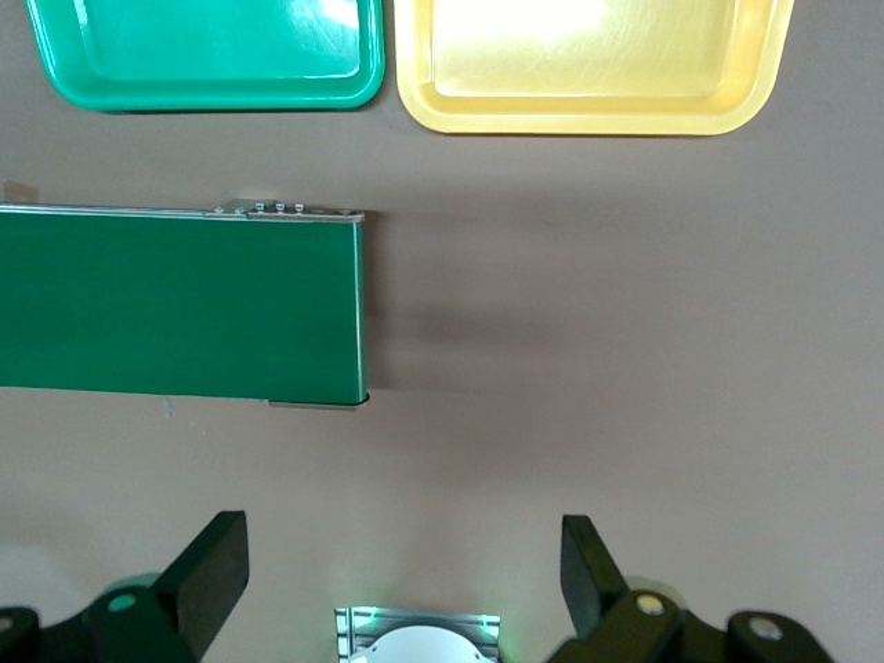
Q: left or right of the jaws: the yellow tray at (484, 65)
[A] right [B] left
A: A
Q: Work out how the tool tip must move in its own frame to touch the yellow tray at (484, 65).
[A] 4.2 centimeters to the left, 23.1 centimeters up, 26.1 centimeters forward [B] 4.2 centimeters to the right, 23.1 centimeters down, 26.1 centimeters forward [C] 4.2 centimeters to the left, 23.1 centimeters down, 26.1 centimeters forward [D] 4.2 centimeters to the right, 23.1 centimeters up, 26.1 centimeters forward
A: D
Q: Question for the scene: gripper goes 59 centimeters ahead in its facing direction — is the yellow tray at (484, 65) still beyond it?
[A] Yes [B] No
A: B
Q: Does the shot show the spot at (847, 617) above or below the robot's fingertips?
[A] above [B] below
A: B
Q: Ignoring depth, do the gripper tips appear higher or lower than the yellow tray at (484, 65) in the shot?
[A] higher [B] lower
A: B
